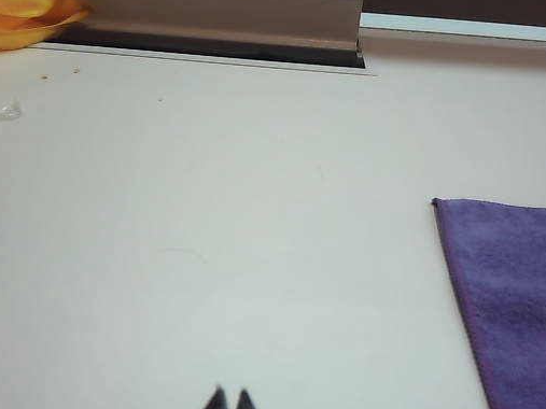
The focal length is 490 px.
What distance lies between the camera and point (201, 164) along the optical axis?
0.365 meters

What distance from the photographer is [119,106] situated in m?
0.429

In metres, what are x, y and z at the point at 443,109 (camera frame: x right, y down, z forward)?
(0.160, -0.090, 0.461)

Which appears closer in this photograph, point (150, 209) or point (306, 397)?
point (306, 397)

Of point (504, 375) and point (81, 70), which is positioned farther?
point (81, 70)

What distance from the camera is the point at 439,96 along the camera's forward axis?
0.483 metres

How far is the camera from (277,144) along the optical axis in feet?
1.288

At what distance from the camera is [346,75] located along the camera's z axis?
0.512 m

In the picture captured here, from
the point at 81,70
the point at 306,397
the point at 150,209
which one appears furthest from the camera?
the point at 81,70

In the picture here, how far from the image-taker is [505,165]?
388mm

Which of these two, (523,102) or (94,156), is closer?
(94,156)

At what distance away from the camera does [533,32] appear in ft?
2.111

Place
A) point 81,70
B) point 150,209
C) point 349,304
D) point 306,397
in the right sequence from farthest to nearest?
1. point 81,70
2. point 150,209
3. point 349,304
4. point 306,397

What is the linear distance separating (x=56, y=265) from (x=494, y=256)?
10.02 inches

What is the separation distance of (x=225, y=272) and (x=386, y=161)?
17.2 cm

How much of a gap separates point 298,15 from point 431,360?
0.458 metres

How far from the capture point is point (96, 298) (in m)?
0.257

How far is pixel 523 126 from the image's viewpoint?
1.450ft

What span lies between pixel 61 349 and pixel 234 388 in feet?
0.276

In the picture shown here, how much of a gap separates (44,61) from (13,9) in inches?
2.87

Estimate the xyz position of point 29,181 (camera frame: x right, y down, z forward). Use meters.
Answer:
(-0.164, -0.016, 0.334)

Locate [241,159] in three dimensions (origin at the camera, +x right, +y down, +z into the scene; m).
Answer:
(-0.024, -0.034, 0.372)

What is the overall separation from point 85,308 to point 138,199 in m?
0.093
